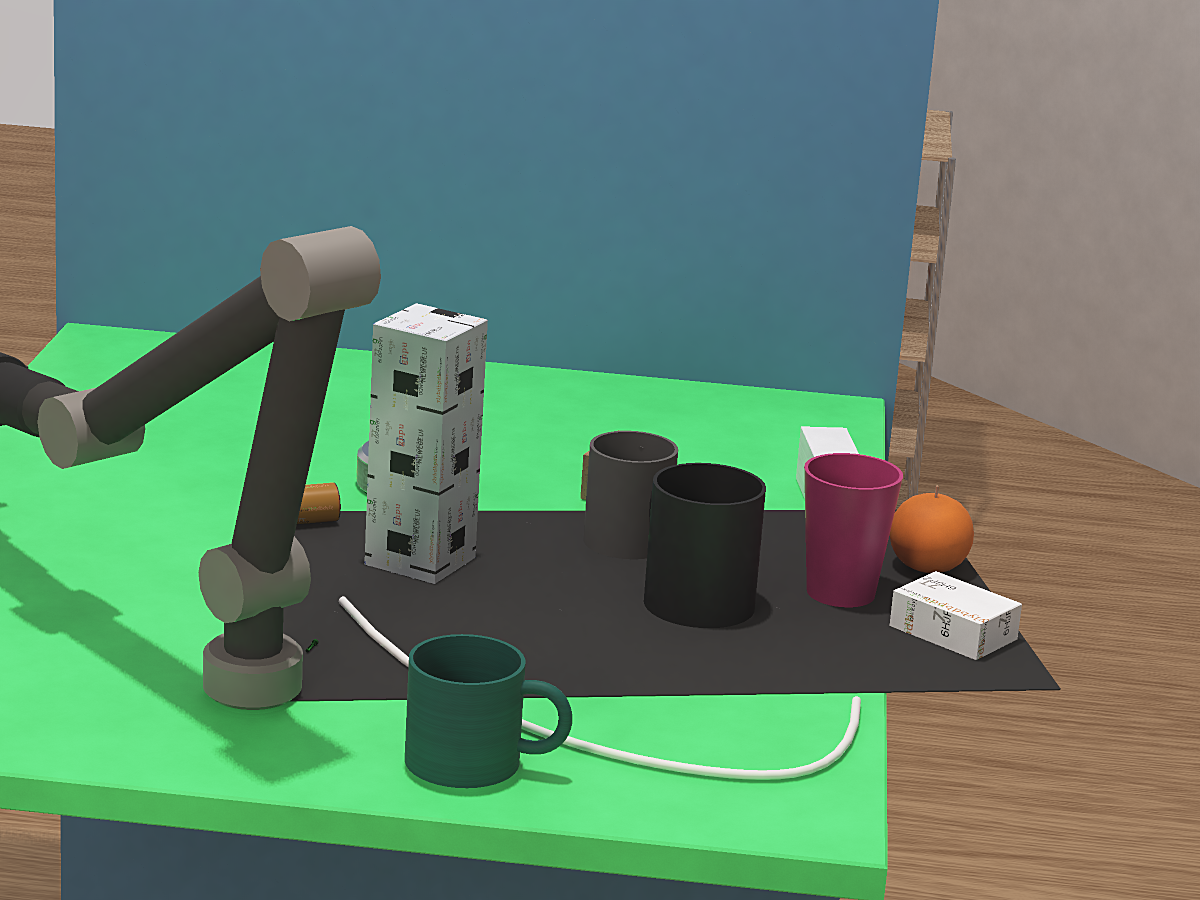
For the spot at pixel [900, 722] versus the cup near [847, 525], closer to the camera is the cup near [847, 525].
Looking through the camera, the box near [955, 615] is about 2.1 m away.
Between the spot at pixel [295, 358] and the spot at pixel [770, 463], the more distant from the lens is the spot at pixel [770, 463].
The distance from the camera to the spot at pixel [1014, 623] is 2.1 m.
Of the spot at pixel [756, 713] and the spot at pixel [497, 868], the shallower in depth is the spot at pixel [756, 713].
The actual distance between the cup near [847, 525] and the spot at pixel [577, 886] is close to 0.9 m.
